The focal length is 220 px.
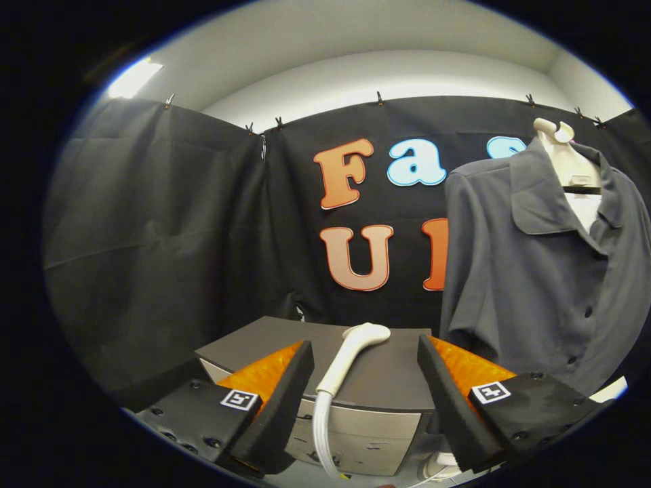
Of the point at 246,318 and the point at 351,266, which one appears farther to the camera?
the point at 351,266

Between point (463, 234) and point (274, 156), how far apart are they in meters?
1.20

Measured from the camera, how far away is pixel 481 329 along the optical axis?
17.9 cm

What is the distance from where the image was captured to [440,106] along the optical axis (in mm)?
774

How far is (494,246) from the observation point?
0.21 metres

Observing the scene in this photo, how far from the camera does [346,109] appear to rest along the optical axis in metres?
1.00

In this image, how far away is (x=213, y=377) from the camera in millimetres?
416

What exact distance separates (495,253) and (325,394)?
350mm

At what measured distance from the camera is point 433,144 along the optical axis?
818mm

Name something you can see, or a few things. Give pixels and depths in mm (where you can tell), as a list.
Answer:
- steamer [347,359]: 369 mm
- cabinet [357,434]
- shirt [546,271]: 168 mm

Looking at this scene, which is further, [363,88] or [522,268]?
[363,88]

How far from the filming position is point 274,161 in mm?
1183

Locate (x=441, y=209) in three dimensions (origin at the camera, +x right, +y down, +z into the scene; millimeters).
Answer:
(476, -173, 823)

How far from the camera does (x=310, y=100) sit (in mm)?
1112

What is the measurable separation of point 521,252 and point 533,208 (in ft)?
0.22

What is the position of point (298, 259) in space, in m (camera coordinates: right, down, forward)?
(-0.145, 0.096, 1.183)

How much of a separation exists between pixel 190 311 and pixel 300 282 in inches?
25.64
